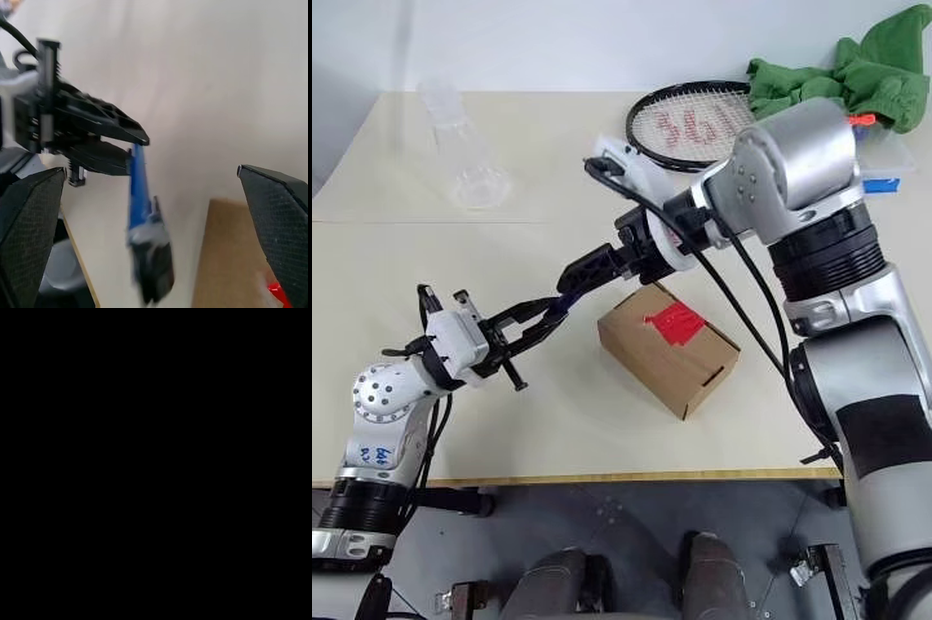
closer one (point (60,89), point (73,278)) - Point (60,89)
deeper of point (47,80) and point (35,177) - Point (47,80)
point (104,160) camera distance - 0.160 metres
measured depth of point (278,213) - 0.075 metres
